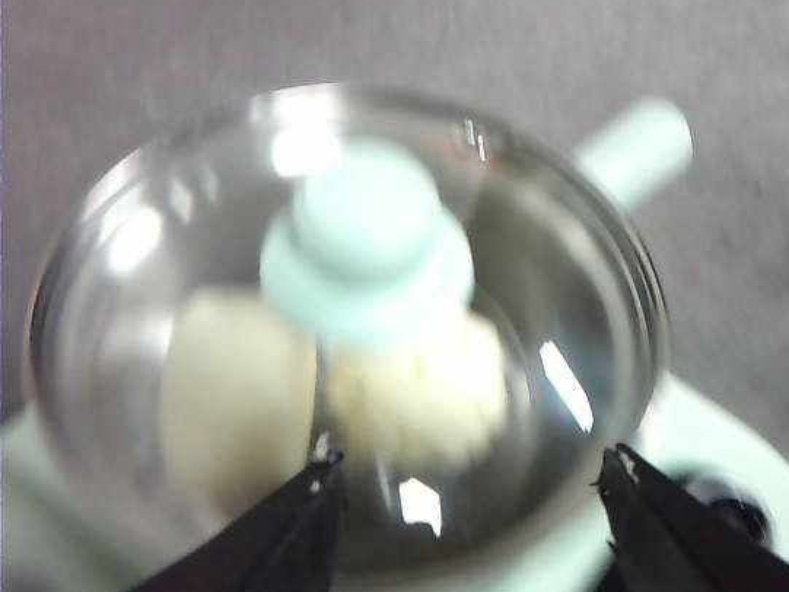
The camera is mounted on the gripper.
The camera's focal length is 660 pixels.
Describe the move, relative to the hand, that would put the fingertips at the green knob at [366, 244].
24 mm left, then 36 mm up, then 28 mm forward
